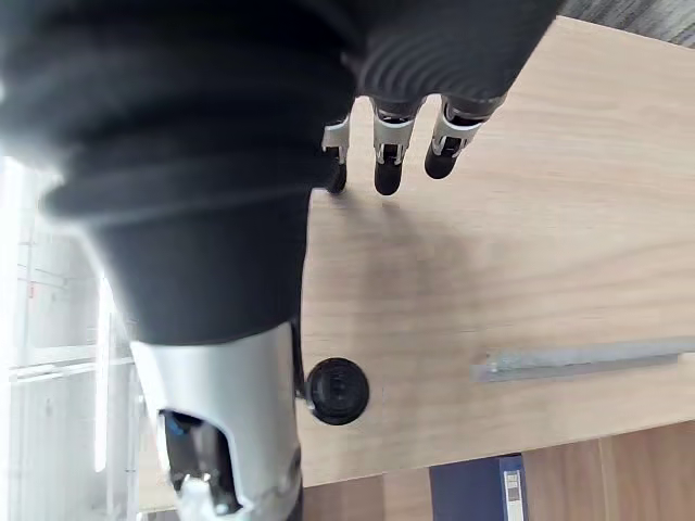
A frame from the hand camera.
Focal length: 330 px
**Question:** Depth of the point at (x=124, y=307) from the viewer in cm? Return JSON.
**Answer:** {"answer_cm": 5.4}

**Question:** I want to know how far the point at (x=407, y=73) is from the camera. Give it in cm. Return JSON.
**Answer:** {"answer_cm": 7.6}

**Question:** Distance from the point at (x=610, y=468) to the point at (x=332, y=433) in cm? Return JSON.
**Answer:** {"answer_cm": 39.0}

**Question:** Which of the point at (x=513, y=269) and the point at (x=418, y=85) is the camera farther from? Return JSON.
**Answer:** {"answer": "point at (x=513, y=269)"}

**Question:** is the point at (x=518, y=47) behind the point at (x=610, y=468) depth-wise
Return JSON.
**Answer:** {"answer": false}

